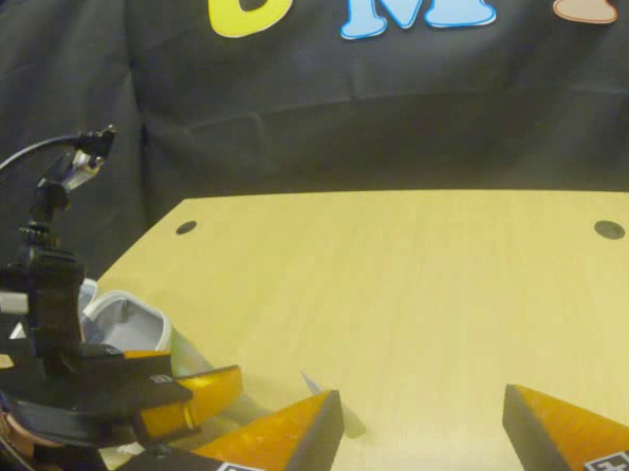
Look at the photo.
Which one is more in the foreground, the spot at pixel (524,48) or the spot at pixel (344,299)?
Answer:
the spot at pixel (344,299)
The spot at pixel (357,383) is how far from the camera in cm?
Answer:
30.0 cm
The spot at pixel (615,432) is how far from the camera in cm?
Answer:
6.0 cm
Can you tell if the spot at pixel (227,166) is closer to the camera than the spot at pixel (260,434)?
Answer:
no
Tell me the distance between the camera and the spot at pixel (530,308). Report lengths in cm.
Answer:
29.7 cm
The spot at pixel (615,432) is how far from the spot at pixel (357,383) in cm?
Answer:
26.1 cm
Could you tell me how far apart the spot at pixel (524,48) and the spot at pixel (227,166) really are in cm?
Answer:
85.3 cm
